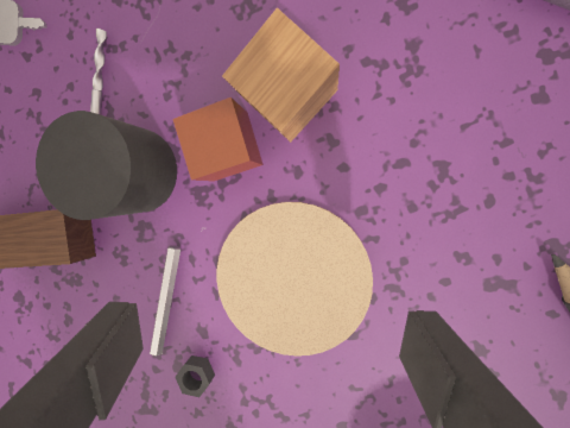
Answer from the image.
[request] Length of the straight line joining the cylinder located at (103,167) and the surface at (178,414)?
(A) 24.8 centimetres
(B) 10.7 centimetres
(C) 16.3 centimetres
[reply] C
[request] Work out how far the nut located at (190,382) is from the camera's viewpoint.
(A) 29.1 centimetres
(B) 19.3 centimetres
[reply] B
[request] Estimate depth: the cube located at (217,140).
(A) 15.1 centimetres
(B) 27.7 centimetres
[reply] A
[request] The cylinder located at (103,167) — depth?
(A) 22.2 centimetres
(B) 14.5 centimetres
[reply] B
